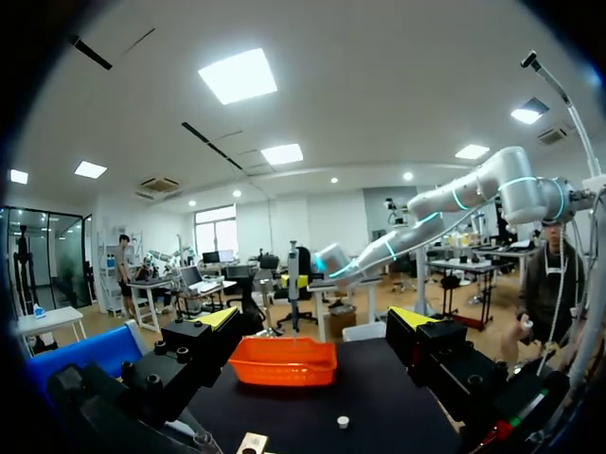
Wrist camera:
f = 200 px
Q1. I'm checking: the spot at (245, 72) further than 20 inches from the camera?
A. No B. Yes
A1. B. Yes

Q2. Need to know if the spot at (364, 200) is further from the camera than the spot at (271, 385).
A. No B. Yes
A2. B. Yes

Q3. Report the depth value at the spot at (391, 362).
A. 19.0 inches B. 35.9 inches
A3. A. 19.0 inches

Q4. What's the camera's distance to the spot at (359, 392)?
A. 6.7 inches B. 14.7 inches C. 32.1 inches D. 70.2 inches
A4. B. 14.7 inches

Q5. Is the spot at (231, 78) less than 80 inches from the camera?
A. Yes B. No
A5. A. Yes

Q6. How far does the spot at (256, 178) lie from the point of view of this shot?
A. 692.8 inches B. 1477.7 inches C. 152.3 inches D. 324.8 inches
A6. C. 152.3 inches

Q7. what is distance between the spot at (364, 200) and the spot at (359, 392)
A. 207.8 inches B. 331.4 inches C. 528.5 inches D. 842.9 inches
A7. A. 207.8 inches

